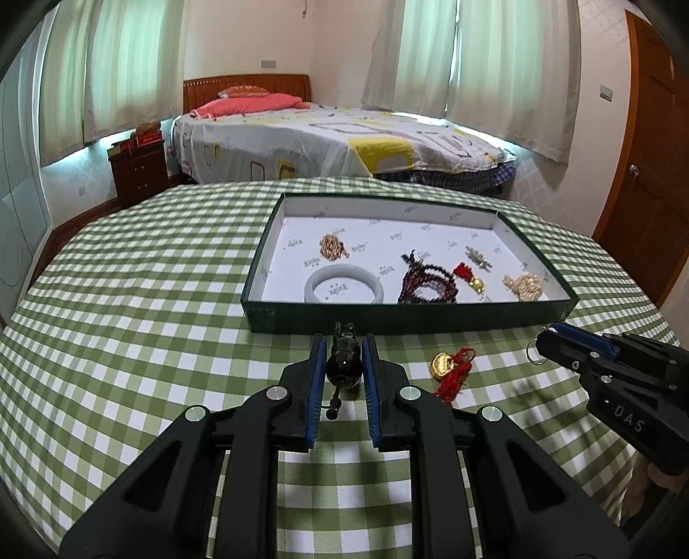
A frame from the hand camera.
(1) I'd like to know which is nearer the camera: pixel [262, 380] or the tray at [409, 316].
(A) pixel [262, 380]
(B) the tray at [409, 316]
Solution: A
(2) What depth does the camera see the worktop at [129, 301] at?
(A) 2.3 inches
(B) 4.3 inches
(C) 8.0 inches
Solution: C
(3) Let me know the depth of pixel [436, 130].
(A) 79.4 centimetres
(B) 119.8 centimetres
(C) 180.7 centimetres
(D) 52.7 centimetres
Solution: B
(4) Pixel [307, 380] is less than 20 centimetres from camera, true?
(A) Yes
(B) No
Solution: A
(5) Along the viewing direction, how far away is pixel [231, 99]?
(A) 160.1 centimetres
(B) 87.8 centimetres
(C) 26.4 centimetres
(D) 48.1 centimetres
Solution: A
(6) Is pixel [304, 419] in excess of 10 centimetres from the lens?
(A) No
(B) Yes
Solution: A
